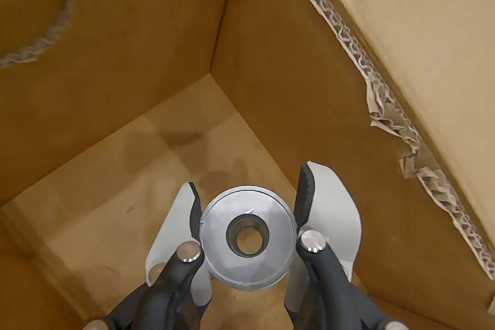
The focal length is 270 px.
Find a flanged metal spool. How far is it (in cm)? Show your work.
Location: (259, 219)
Opposite edges: (243, 289), (251, 186)
Span in pixels = sqrt((251 - 243)^2 + (289 - 186)^2) = 103 px
True span ≈ 4.3 cm
Distance = focal length * true span / span in pixels = 270 * 4.3 / 103 = 11.3 cm
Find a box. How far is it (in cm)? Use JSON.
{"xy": [119, 45], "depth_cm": 14.4}
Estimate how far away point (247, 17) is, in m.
0.172
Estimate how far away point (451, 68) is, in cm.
13.9
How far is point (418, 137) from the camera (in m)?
0.135
